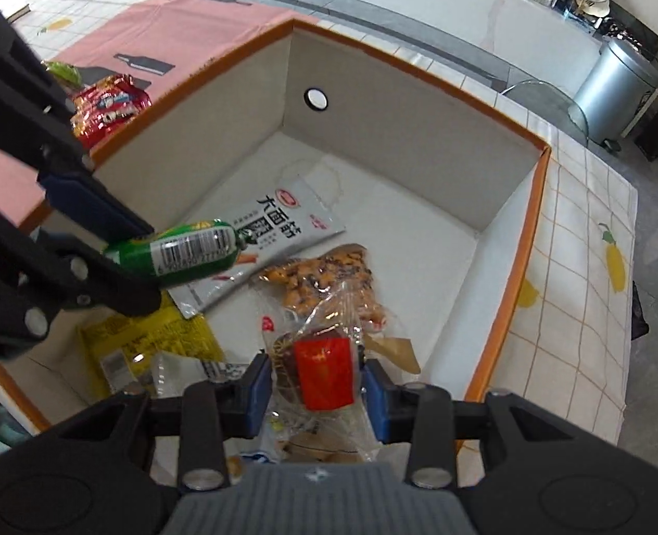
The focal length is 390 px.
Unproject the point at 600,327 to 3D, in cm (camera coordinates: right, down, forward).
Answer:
(27.2, 5.9, 31.7)

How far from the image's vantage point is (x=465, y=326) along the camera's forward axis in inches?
9.09

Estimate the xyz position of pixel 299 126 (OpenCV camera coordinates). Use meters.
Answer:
(-0.027, -0.129, 0.343)

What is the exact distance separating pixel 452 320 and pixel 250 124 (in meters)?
0.220

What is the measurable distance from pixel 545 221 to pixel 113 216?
1.248 ft

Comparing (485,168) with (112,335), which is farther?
(485,168)

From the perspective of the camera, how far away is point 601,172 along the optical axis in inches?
17.24

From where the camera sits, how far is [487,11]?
4.104 ft

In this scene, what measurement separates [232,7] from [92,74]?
0.789ft

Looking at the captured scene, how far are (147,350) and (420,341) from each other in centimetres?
19.0

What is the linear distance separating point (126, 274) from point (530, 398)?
0.950 feet

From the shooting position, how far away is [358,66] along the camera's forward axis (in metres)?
0.265

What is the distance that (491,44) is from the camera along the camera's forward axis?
1357mm

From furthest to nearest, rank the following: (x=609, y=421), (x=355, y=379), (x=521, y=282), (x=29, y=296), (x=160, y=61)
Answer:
(x=160, y=61) → (x=609, y=421) → (x=521, y=282) → (x=355, y=379) → (x=29, y=296)

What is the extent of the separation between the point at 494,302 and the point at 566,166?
1.100ft

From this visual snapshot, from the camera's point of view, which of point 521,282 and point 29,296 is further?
point 521,282

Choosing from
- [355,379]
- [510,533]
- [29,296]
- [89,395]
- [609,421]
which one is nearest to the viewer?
[510,533]

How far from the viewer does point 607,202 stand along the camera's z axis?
0.411 metres

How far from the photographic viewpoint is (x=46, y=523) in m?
0.035

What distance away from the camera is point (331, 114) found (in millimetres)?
314

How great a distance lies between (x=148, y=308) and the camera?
14.5cm

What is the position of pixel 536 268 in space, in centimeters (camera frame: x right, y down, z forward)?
(19.4, 0.0, 32.8)
